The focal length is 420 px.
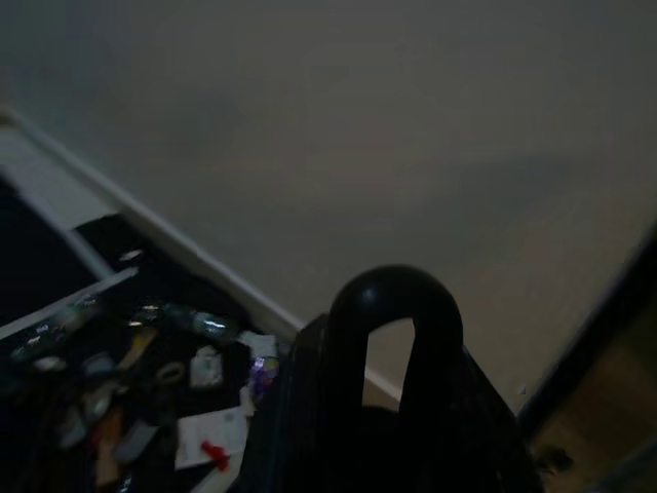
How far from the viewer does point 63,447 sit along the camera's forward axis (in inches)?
28.94

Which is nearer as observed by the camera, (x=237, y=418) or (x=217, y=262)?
(x=237, y=418)

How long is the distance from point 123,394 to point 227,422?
215 mm

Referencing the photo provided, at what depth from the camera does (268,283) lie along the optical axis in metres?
0.934

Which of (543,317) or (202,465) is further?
(202,465)

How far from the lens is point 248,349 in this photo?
37.55 inches

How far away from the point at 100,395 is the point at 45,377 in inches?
4.78

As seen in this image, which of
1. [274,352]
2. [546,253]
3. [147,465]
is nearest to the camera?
[546,253]

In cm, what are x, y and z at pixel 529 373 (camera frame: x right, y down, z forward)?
(28.3, 18.6, 59.7)

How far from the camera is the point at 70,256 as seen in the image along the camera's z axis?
1.123 metres

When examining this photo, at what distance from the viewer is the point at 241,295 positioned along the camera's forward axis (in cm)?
101.0

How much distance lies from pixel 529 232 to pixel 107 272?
1018mm

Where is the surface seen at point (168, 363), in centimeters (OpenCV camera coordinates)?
(-35.2, 25.6, 89.5)

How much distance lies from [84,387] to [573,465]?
0.999 metres

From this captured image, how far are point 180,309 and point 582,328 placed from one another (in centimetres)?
82.1

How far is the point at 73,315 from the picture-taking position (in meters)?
0.919

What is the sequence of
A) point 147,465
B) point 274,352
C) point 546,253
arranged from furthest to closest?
point 274,352
point 147,465
point 546,253

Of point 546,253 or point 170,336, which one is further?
point 170,336

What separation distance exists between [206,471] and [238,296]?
397 millimetres

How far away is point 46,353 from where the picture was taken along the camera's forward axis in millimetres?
868

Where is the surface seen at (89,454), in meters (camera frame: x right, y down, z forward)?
(-0.430, 0.373, 0.733)

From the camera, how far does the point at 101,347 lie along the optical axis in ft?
2.974

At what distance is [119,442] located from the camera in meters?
0.752
